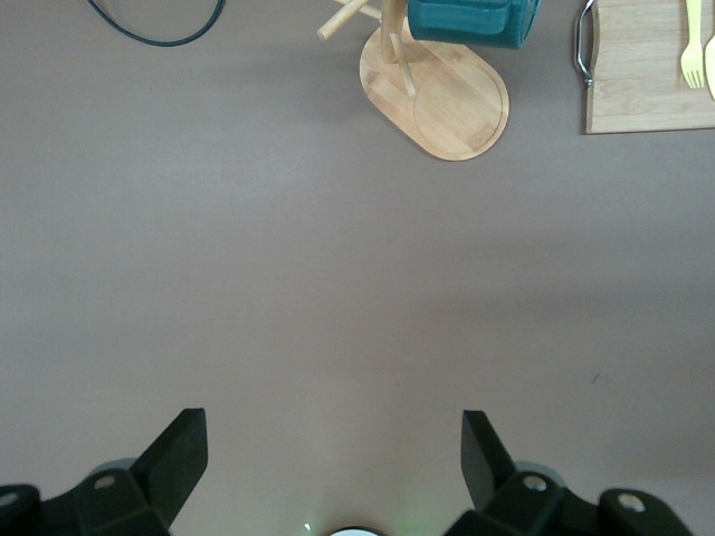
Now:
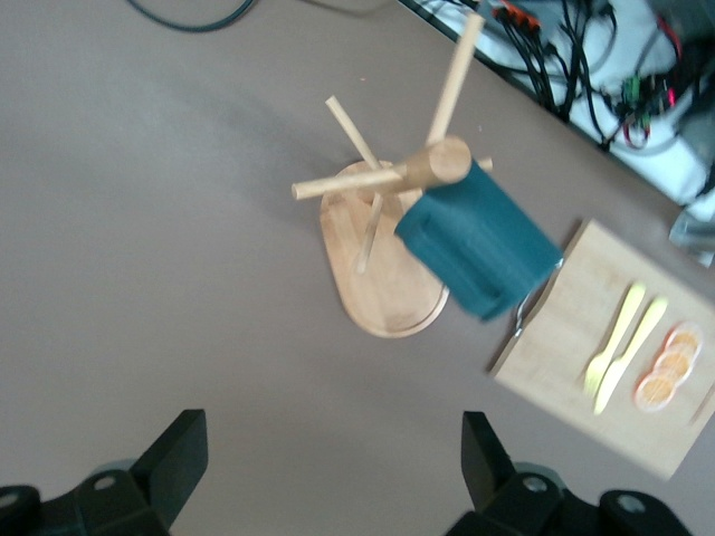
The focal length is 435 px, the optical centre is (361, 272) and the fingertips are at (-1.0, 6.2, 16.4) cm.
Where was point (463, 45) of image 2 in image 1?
out of view
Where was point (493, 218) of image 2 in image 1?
out of view
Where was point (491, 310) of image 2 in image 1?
[505, 25]
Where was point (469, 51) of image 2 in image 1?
out of view
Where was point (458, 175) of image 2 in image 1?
out of view
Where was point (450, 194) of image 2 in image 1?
out of view
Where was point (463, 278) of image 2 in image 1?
[460, 8]
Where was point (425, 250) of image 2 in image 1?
[429, 14]
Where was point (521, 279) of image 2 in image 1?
out of view
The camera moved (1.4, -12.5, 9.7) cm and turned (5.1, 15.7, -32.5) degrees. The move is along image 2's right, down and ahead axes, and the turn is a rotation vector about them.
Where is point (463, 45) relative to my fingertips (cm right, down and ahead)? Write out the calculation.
Same point in image 1: out of view, so can't triangulate
Depth by eye ≈ 25.1 cm
Right of the camera ≈ 6.0 cm
Down from the camera ≈ -13.3 cm
Offset = (right, down, depth) - fingertips = (6.0, -13.3, 25.1) - (-1.0, 6.2, 16.4) = (7.0, -19.5, 8.7) cm
If I closed now, would that point be between the fingertips? no
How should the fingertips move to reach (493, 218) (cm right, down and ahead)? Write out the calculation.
Same point in image 1: out of view, so can't triangulate
Depth by eye ≈ 29.0 cm
Right of the camera = (x - centre x) * depth / focal length = (493 - 361) * 29.0 / 435 = 8.8 cm
Down from the camera = (y - centre y) * depth / focal length = (218 - 272) * 29.0 / 435 = -3.6 cm
Offset = (right, down, depth) - fingertips = (8.8, -3.6, 29.0) - (-1.0, 6.2, 16.4) = (9.8, -9.8, 12.6) cm
If I closed now, would that point be between the fingertips? no
